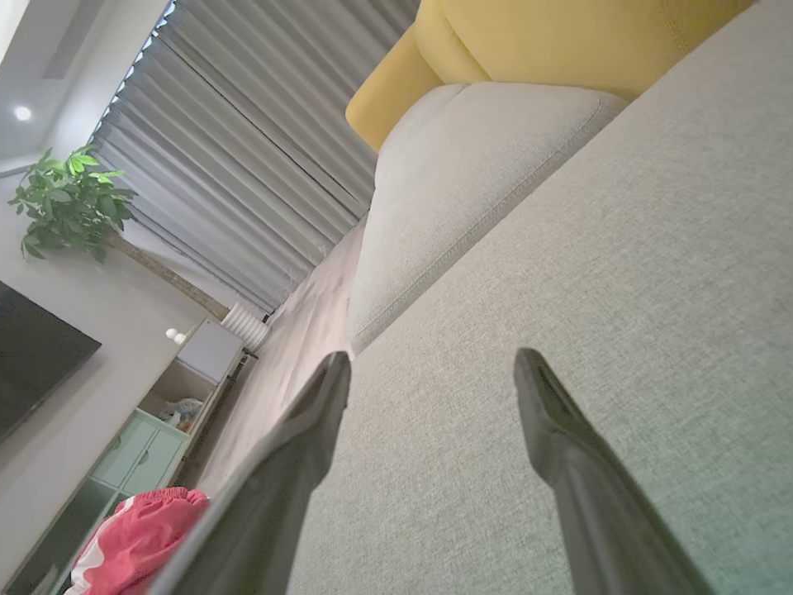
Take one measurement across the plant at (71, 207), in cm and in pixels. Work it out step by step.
True size ≈ 70.2 cm
Edges: (69, 250), (74, 150)
Size in the image = √((74 − 69)² + (250 − 150)²) = 100 px
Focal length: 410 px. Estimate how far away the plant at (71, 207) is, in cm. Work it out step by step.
Distance = focal length × true size / size in the image = 410 × 70.2 / 100 = 287.8 cm
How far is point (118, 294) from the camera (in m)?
2.952
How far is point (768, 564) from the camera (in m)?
0.115
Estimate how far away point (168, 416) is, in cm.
250.4
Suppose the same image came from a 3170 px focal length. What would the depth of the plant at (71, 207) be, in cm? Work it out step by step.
Distance = focal length × true size / size in the image = 3170 × 70.2 / 100 = 2225.3 cm
